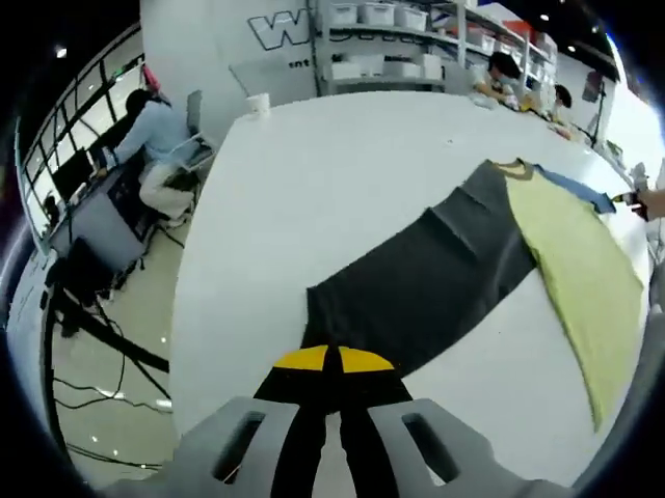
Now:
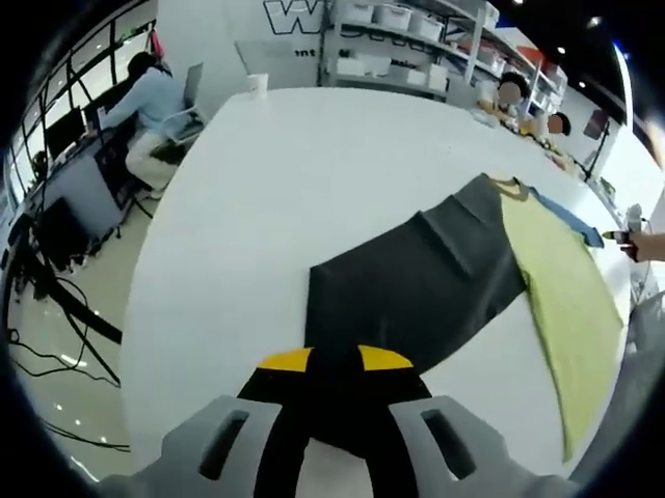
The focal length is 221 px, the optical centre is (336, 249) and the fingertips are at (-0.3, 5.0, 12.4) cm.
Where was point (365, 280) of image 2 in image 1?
[384, 278]
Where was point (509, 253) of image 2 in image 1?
[517, 233]
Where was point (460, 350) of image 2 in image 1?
[472, 331]
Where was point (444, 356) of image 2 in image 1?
[457, 338]
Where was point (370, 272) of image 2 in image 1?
[387, 271]
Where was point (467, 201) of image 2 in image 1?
[473, 190]
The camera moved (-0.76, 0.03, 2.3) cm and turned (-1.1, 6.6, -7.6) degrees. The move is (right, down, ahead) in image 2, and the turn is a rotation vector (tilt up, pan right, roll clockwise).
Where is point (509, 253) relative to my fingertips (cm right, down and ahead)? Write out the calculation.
In image 1: (517, 233)
Lens distortion: too large to triangulate
Depth ~ 19.4 cm
Right of the camera ~ 19.7 cm
Down from the camera ~ 0.5 cm
Offset = (right, down, depth) - fingertips = (19.7, 0.5, 19.4) - (-0.3, 5.0, 12.4) = (20.0, -4.5, 7.0) cm
Is that point where the fingertips would close? no
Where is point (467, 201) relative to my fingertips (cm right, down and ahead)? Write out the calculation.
In image 1: (473, 190)
Lens distortion: too large to triangulate
Depth ~ 25.2 cm
Right of the camera ~ 17.4 cm
Down from the camera ~ -6.3 cm
Offset = (right, down, depth) - fingertips = (17.4, -6.3, 25.2) - (-0.3, 5.0, 12.4) = (17.7, -11.3, 12.8) cm
Is that point where the fingertips would close? no
